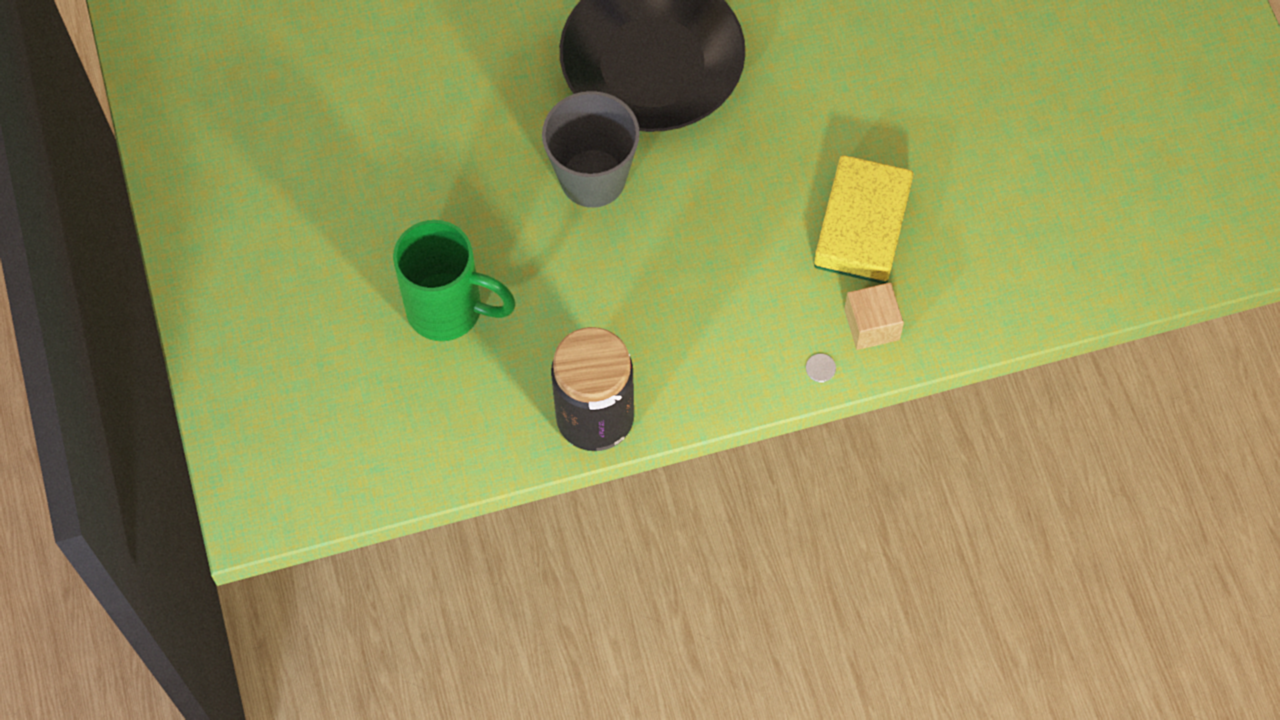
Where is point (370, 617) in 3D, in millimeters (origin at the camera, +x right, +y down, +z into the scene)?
(-301, 288, 2584)

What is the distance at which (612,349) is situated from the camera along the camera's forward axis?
1.841 m

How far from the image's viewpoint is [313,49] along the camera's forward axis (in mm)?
2091

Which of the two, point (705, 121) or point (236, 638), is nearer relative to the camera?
point (705, 121)

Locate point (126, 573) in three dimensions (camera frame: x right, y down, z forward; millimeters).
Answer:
(-422, 176, 1902)

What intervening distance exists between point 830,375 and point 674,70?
1.063 feet

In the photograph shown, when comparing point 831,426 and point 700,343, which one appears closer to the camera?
point 700,343

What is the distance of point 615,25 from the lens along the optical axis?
2093mm

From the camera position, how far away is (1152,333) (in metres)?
2.001

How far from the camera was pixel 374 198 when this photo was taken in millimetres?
2031

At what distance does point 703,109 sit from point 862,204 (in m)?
0.168

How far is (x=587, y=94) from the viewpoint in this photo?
1979 millimetres

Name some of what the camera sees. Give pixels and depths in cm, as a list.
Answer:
- coin [820,368]: 196.2 cm
- sponge [863,219]: 198.7 cm

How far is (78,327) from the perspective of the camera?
2005 mm

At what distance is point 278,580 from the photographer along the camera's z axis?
8.538 ft

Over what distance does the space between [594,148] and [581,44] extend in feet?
0.338

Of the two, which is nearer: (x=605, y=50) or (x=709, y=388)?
(x=709, y=388)

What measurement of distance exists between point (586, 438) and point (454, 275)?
0.665 feet
